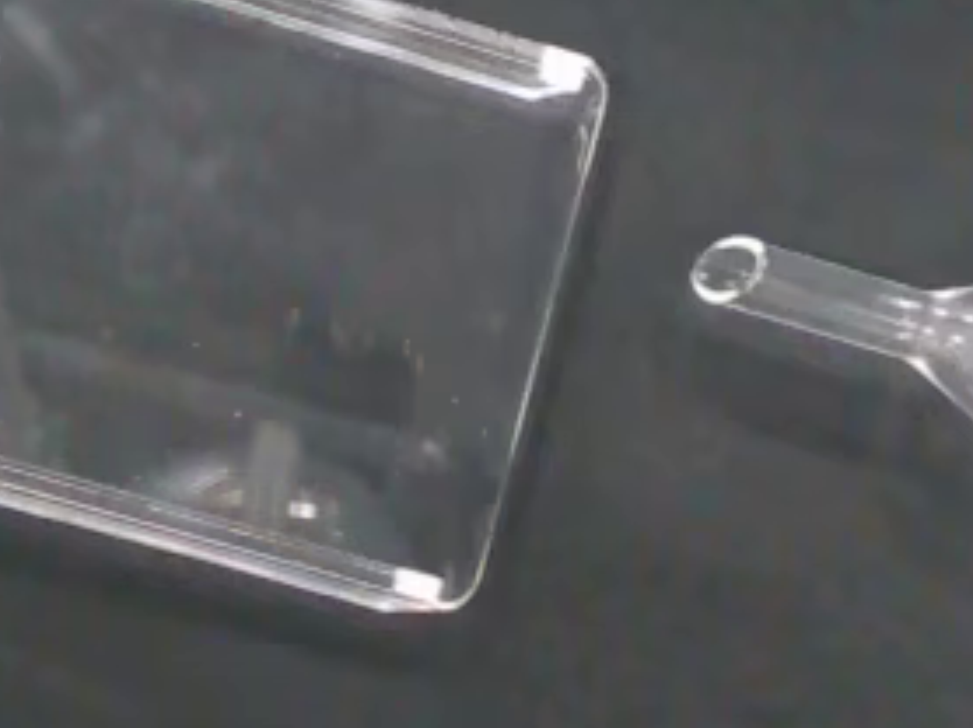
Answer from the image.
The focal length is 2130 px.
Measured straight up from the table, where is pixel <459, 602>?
Around 0.0 cm

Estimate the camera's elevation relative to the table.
Around 30.7 cm

